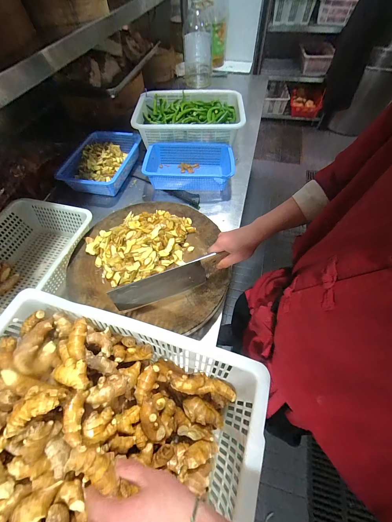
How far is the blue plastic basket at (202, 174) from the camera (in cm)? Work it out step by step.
Opposite edges: (141, 167), (235, 167)
True size ≈ 34.9 cm
Size in the image = 235 - 141 = 94 px
Focal length ≈ 220 px
Depth = focal length × true size / size in the image = 220 × 34.9 / 94 = 81.7 cm
